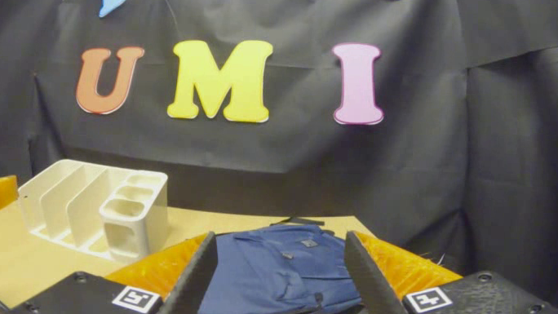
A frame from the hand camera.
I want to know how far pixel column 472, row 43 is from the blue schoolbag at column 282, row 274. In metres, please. It comes to 0.94m.
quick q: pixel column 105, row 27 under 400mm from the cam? Nope.
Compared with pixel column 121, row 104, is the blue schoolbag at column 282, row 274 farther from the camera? Nope.
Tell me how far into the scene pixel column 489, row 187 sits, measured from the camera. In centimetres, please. 63cm.
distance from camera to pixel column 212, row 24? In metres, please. It's 0.82m away.
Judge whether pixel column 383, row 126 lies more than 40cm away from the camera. Yep.
